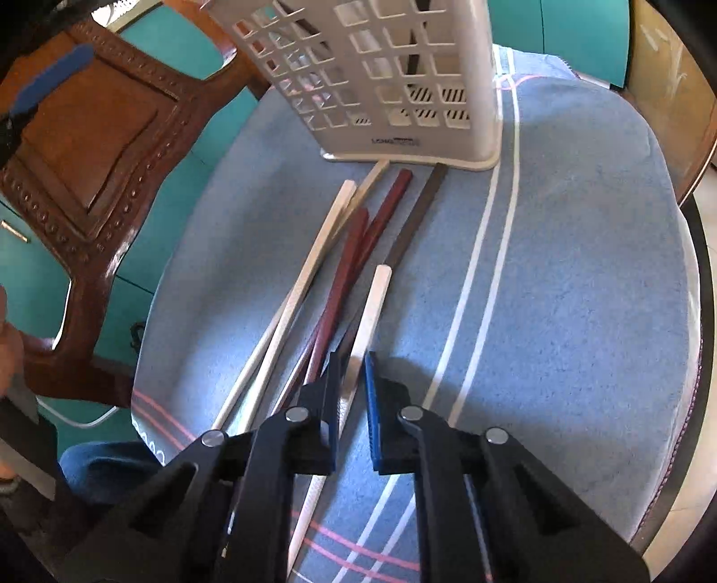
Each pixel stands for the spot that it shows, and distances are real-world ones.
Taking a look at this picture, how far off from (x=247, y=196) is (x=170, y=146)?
3.65 inches

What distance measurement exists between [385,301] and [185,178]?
28.72 inches

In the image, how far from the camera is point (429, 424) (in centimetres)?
7.4

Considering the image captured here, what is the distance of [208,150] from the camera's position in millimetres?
611

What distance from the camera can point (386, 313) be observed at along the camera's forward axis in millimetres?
137

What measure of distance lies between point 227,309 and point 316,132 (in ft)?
0.46

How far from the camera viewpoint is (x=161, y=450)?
0.16 metres

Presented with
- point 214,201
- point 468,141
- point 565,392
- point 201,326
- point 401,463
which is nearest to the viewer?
point 401,463

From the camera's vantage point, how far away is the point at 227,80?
0.656ft

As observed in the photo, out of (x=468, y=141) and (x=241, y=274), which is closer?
(x=468, y=141)

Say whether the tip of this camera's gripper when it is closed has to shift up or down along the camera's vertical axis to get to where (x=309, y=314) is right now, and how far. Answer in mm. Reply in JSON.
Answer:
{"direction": "up", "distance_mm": 24}

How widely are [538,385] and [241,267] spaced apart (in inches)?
7.56

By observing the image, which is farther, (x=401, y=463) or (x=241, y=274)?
(x=241, y=274)

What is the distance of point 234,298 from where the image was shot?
0.582 feet

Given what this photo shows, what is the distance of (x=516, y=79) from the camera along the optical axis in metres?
0.15

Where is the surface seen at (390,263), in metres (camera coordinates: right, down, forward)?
(0.019, -0.015, 0.145)

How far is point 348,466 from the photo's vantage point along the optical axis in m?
0.11

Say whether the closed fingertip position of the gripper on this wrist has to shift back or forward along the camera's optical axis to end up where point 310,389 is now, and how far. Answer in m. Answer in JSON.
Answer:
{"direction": "back", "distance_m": 0.034}

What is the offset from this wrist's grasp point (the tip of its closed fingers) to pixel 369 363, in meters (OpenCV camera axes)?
(0.005, -0.005, -0.013)

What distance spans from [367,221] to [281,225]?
0.07 metres

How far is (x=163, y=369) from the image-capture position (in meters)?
0.18

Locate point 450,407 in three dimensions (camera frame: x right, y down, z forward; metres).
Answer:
(0.041, 0.050, 0.108)

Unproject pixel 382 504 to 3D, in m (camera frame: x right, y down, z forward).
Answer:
(0.013, 0.098, 0.100)

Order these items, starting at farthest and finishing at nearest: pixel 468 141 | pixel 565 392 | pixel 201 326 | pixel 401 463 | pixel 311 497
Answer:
pixel 201 326
pixel 468 141
pixel 311 497
pixel 565 392
pixel 401 463

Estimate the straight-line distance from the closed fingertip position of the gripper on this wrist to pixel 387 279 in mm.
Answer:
46

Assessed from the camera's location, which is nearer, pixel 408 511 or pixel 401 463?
pixel 401 463

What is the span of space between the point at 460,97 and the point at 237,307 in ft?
0.60
